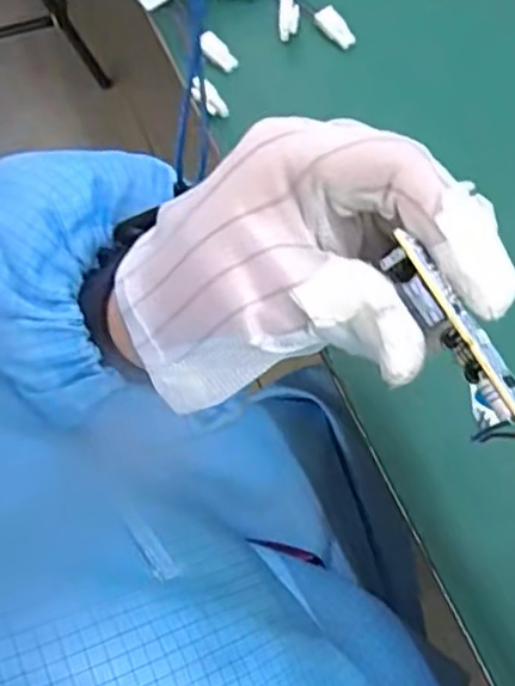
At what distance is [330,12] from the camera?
0.403 m

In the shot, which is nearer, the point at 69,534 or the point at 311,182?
the point at 311,182

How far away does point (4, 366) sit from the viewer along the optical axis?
234 millimetres

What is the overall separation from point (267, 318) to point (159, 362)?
0.144ft

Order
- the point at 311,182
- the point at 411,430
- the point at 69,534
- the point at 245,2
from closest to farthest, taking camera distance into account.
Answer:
the point at 311,182 → the point at 69,534 → the point at 411,430 → the point at 245,2

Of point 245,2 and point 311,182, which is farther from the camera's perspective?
point 245,2

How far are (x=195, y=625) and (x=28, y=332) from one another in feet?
0.350

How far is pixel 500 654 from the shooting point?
10.50 inches

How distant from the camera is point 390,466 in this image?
298 millimetres

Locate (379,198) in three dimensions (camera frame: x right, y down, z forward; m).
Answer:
(0.033, -0.037, 0.181)

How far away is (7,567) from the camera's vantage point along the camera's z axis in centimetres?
19.4

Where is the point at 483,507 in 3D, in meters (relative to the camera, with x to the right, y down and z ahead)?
(0.101, 0.073, 0.286)

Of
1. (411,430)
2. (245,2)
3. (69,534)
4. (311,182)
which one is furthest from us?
(245,2)

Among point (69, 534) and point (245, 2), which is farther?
point (245, 2)

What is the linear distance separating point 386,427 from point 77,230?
14.8 cm

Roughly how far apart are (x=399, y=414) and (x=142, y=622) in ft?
0.470

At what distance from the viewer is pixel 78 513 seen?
0.723ft

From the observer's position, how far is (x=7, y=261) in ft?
0.767

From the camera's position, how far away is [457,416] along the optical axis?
11.39 inches

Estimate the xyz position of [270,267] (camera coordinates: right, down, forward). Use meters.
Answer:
(0.005, -0.020, 0.189)

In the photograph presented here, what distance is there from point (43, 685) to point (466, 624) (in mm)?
177

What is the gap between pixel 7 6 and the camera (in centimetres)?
160.1

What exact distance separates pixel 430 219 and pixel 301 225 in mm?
36
